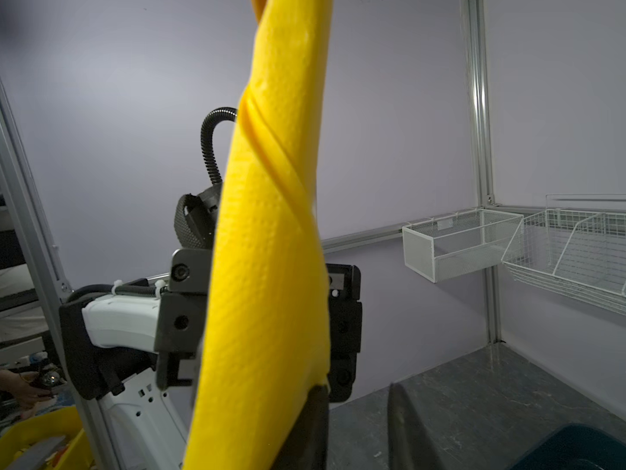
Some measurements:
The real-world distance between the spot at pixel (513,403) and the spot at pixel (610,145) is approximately 0.546 metres.
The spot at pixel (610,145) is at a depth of 0.467 metres.
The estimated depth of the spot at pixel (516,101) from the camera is 0.653 metres.
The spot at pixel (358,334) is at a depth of 0.155 metres.
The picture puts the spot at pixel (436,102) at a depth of 0.740 metres.
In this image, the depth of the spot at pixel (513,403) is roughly 0.603 metres.
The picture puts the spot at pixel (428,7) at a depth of 0.708 metres.
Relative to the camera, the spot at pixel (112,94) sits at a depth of 0.633 metres.
